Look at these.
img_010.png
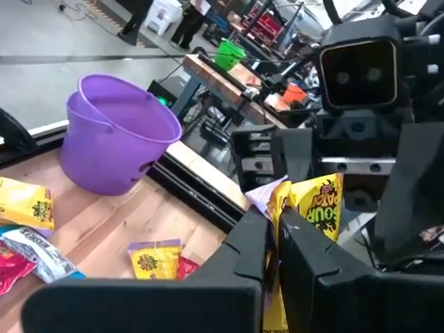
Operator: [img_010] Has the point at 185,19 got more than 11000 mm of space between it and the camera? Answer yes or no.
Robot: No
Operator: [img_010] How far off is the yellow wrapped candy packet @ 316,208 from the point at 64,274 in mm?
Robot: 274 mm
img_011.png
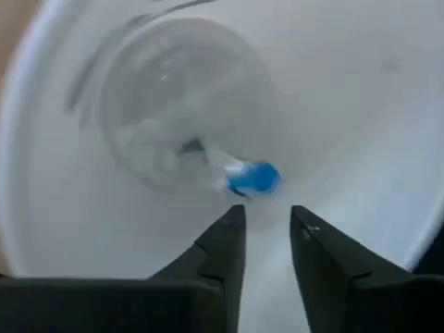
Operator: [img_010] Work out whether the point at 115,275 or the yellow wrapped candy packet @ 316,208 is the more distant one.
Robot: The point at 115,275
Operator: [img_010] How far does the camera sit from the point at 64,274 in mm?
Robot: 296 mm
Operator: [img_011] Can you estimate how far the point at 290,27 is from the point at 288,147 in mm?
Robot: 82 mm
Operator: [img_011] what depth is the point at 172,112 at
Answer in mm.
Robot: 182 mm
